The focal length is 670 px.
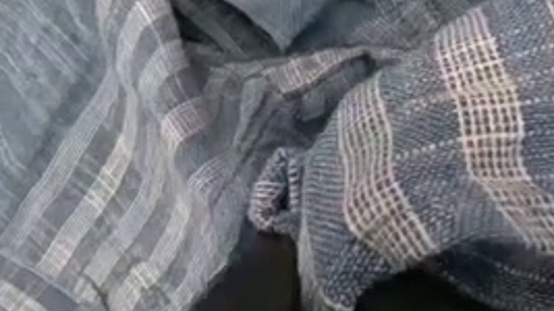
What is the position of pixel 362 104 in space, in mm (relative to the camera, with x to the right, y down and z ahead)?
(12, -7, 94)

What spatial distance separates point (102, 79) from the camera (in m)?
0.203

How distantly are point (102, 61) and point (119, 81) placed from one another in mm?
11

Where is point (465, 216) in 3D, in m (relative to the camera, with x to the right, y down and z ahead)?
(0.022, 0.007, 0.081)

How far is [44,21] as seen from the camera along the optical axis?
0.670ft

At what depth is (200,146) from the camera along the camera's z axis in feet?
0.536

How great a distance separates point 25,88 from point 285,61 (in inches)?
3.51

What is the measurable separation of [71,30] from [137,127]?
37 millimetres

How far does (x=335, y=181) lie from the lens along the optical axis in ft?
0.288

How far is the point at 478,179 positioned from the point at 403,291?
16 mm

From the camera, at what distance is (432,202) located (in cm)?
8.1

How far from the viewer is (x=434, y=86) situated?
8.9cm

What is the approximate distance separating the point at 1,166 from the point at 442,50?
17.1cm

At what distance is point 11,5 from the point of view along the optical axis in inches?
8.16

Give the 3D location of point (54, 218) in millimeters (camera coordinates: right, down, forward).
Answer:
(-72, 21, 216)

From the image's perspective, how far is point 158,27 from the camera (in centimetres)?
17.1

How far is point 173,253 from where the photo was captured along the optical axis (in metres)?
0.197

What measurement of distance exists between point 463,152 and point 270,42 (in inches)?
4.27
